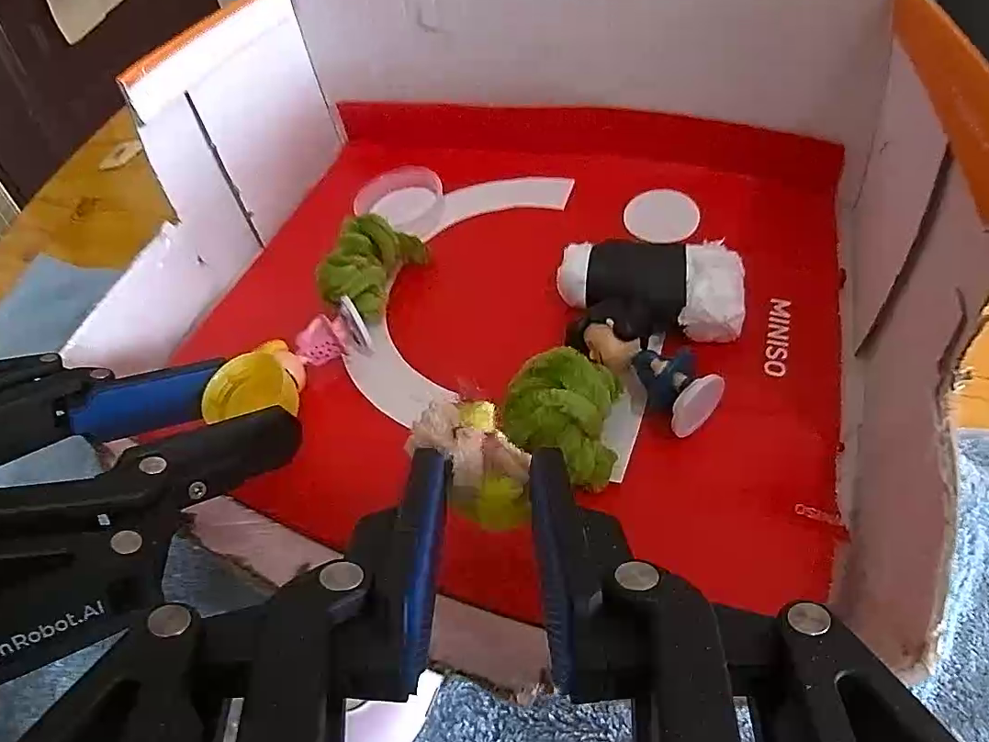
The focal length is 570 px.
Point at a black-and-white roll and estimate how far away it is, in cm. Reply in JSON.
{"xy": [689, 289], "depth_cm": 16.3}
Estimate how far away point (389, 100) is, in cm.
25.6
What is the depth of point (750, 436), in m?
0.146
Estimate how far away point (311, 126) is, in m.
0.261
